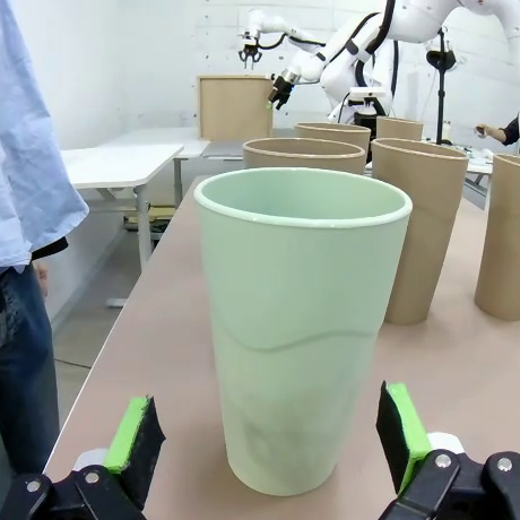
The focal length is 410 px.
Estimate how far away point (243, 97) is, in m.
1.975
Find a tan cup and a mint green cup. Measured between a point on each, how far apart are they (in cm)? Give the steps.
Tan cup: pixel (427, 170), depth ≈ 29.1 cm
Mint green cup: pixel (302, 242), depth ≈ 13.4 cm
Gap across the image ≈ 15.3 cm
Depth gap = 29.1 - 13.4 = 15.7 cm
Total distance = sqrt(gap across the image^2 + depth gap^2) = sqrt(15.3^2 + 15.7^2) = 21.9 cm
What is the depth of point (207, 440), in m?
0.244
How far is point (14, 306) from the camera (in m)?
0.485
